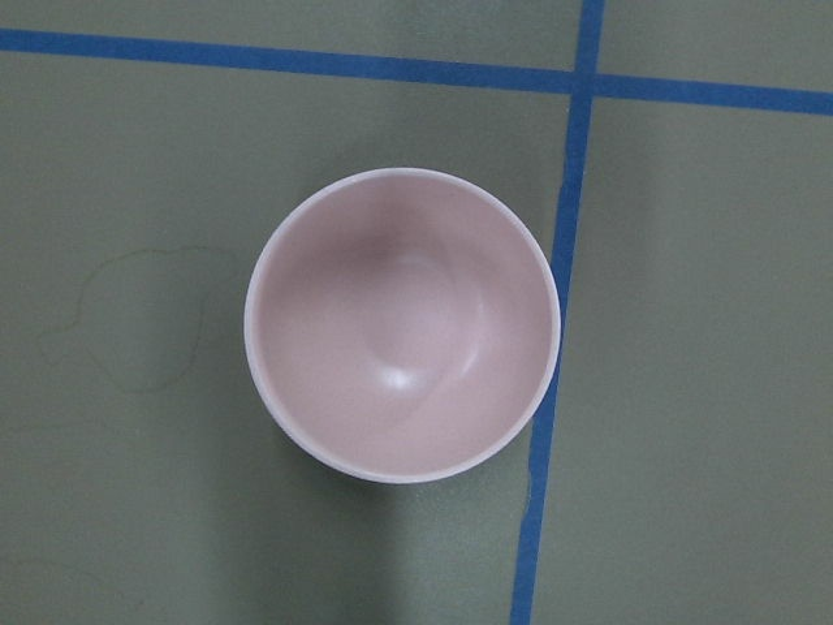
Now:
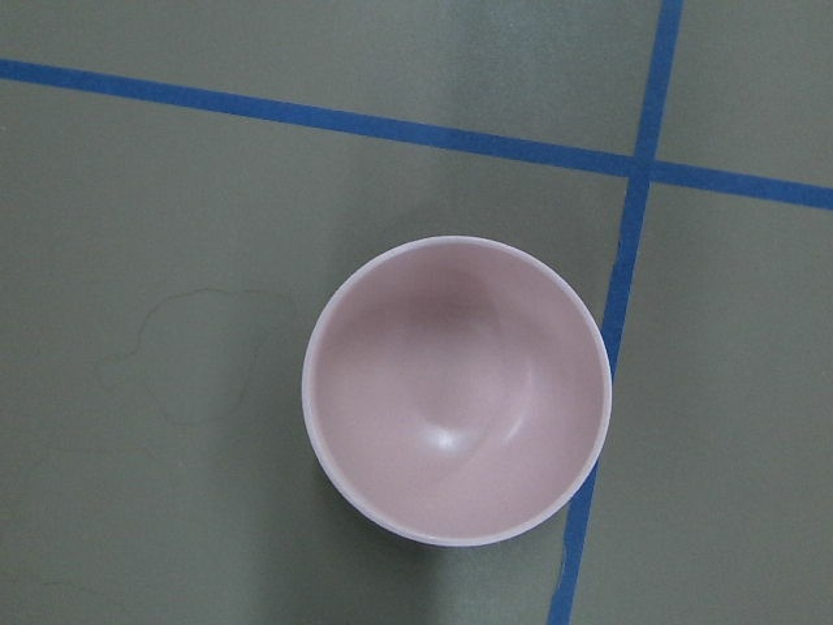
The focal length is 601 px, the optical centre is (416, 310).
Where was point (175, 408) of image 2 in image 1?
[127, 372]
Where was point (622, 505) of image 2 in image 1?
[584, 428]
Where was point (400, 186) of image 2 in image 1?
[334, 123]
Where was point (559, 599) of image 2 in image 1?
[528, 524]
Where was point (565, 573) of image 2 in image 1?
[533, 498]
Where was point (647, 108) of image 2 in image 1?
[584, 19]
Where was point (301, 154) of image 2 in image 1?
[227, 97]
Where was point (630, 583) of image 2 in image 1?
[597, 502]
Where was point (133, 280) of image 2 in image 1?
[67, 245]
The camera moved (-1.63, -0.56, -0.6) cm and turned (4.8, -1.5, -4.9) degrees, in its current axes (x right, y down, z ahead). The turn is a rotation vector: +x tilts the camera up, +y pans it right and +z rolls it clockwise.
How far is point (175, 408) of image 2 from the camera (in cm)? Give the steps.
Match in image 1: (127, 372)
Lens distortion: small
Without the rotation = (127, 372) rotated by (-4.8, 1.5, 4.9) degrees = (137, 398)
Disparity in x = 137 - 175 = -38 px
Pixels from centre = 137 - 416 = -279 px
Depth = (focal length * move right - pixels from centre * move ahead) / disparity = (601 * (-1.63) - (-279) * (-0.6)) / (-38) = (-979.63 - 167.4) / (-38) = -1147.03 / (-38) = 30.2 cm
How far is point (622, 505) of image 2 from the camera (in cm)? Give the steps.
Match in image 1: (584, 428)
Lens distortion: small
Without the rotation = (584, 428) rotated by (-4.8, 1.5, 4.9) degrees = (592, 498)
Disparity in x = 592 - 622 = -30 px
Pixels from centre = 592 - 416 = 176 px
Depth = (focal length * move right - pixels from centre * move ahead) / disparity = (601 * (-1.63) - 176 * (-0.6)) / (-30) = (-979.63 - (-105.6)) / (-30) = -874.03 / (-30) = 29.1 cm
